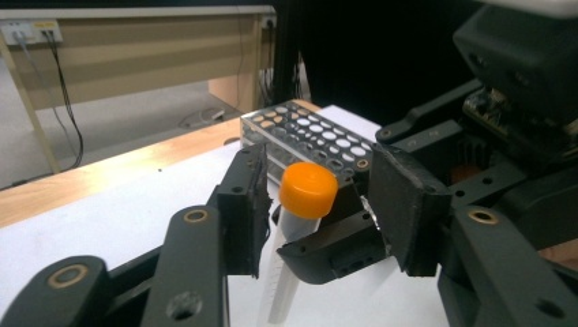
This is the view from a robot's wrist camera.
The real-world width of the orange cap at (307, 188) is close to 2.1cm.
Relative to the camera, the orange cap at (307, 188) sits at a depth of 11.1cm.
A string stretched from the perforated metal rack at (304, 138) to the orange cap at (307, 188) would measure 27.1cm.
